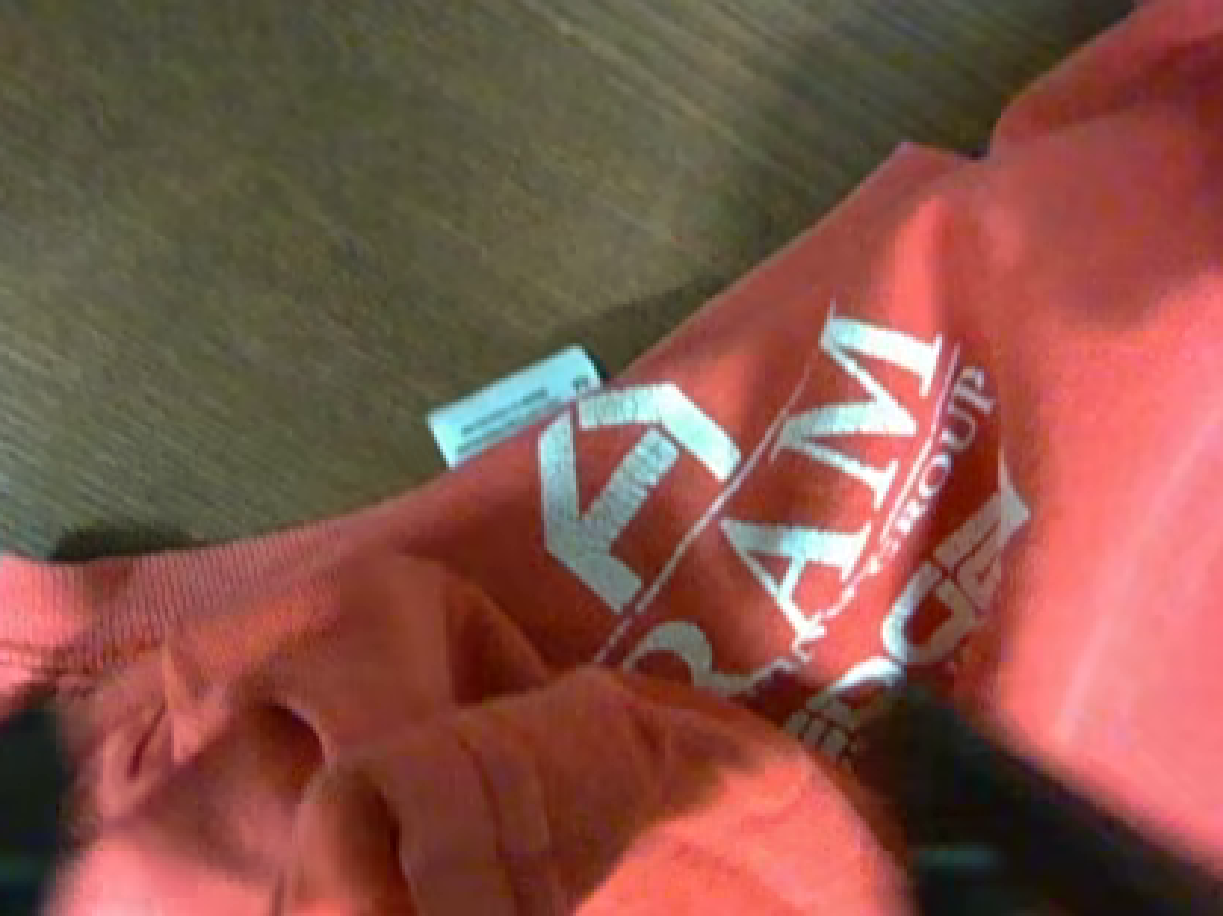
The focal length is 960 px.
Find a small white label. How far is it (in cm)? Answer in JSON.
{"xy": [477, 421], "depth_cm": 18.4}
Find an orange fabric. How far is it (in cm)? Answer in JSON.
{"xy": [1002, 465], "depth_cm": 15.0}
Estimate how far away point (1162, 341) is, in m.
0.132
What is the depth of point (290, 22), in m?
0.192
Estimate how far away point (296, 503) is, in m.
0.181
